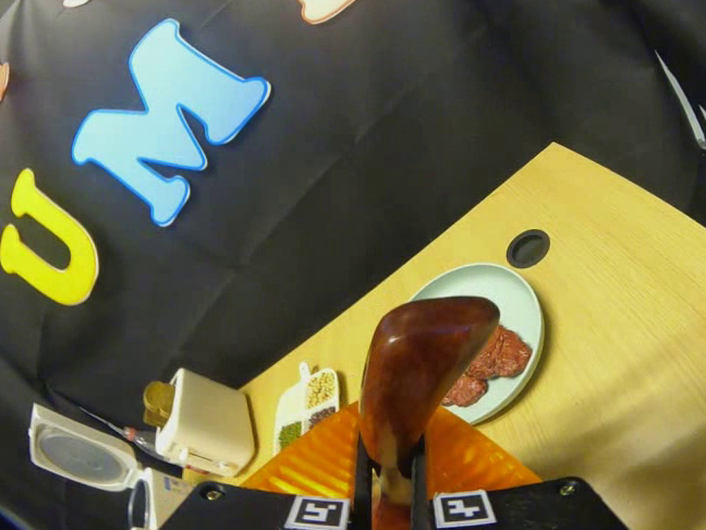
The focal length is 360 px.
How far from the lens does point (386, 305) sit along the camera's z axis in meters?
0.500

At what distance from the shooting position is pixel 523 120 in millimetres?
440

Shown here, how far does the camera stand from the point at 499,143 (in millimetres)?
470

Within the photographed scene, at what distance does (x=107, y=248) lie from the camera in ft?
2.028

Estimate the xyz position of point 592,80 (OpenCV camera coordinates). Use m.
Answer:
(0.332, -0.298, 0.342)

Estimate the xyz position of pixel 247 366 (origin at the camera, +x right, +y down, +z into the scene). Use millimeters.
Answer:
(-257, 278, 788)

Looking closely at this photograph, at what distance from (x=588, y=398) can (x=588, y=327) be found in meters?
0.068

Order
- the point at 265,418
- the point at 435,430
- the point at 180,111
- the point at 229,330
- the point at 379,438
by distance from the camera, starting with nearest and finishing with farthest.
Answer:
the point at 379,438, the point at 435,430, the point at 180,111, the point at 265,418, the point at 229,330

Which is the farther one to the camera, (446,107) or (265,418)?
(265,418)

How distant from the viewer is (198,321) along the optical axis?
71.2cm

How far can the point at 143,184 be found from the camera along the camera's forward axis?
0.556 m

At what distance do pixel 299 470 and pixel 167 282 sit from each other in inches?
27.13

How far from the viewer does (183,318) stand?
709mm

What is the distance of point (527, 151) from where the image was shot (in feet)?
1.540

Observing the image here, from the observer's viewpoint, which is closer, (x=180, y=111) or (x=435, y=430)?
(x=435, y=430)

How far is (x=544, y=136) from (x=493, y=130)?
0.284ft

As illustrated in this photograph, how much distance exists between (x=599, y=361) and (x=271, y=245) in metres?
0.537
